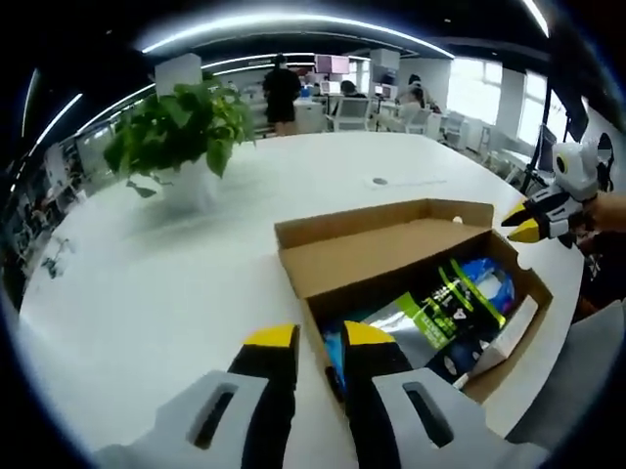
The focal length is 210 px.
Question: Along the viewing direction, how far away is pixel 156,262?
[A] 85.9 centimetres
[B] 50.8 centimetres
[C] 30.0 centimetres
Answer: [C] 30.0 centimetres

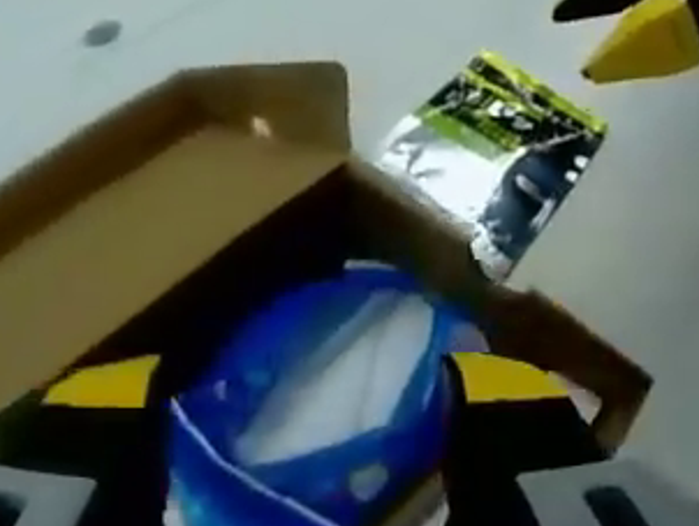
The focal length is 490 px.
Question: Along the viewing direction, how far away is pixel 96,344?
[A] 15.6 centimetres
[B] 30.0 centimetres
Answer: [A] 15.6 centimetres

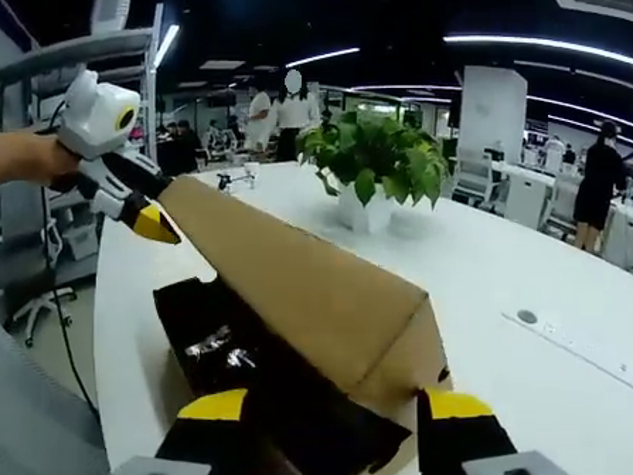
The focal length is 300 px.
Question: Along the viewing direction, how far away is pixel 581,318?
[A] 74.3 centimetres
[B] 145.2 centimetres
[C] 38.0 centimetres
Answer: [C] 38.0 centimetres

